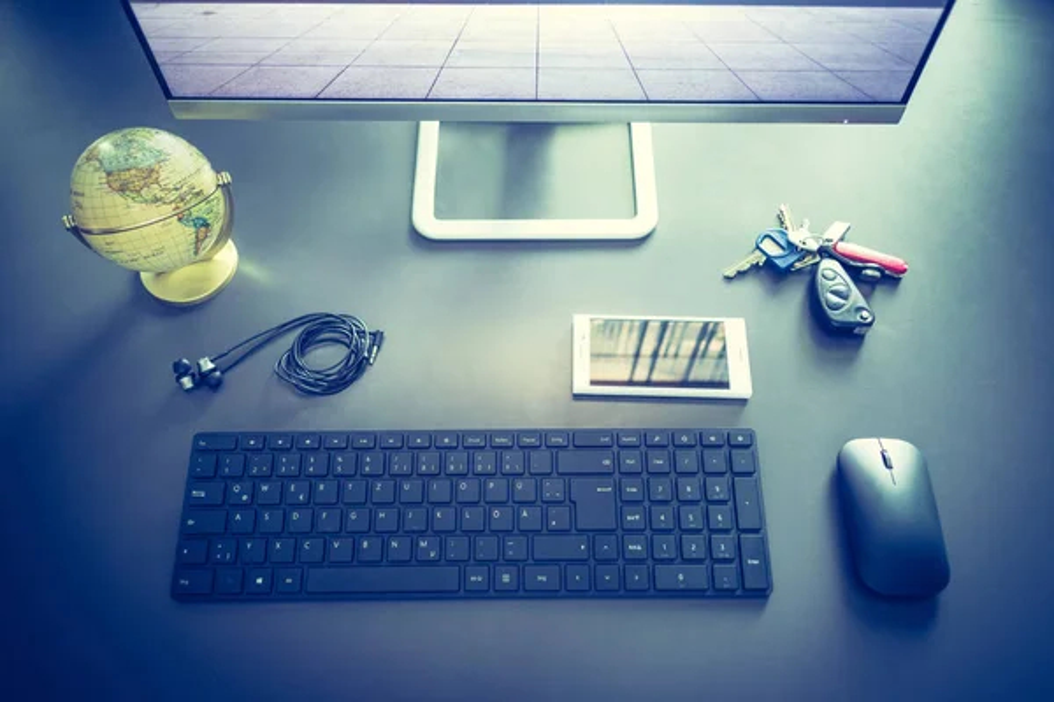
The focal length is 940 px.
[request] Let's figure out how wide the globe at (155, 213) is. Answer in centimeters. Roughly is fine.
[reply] 9 centimeters
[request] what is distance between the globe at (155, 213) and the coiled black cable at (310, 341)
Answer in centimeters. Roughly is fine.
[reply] 14 centimeters
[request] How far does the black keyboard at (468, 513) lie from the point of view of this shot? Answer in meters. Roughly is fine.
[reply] 0.62 meters
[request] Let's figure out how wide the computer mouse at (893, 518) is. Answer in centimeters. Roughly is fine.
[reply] 6 centimeters
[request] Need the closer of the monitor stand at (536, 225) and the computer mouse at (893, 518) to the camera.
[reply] the computer mouse
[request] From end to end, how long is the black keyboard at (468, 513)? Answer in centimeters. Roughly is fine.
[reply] 38 centimeters
